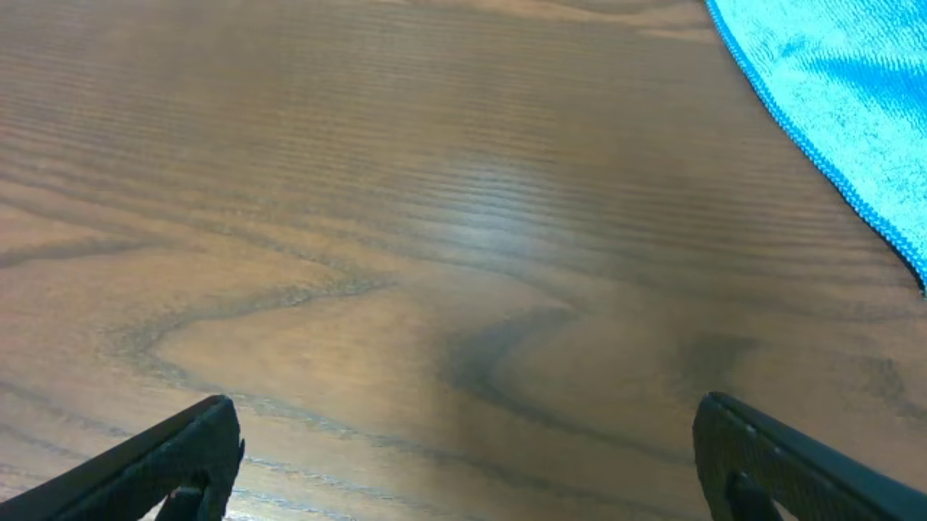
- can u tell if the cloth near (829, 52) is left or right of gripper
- right
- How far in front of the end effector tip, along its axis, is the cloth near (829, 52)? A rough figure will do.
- 21 cm
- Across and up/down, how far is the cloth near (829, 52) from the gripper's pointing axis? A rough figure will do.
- right by 20 cm; up by 7 cm
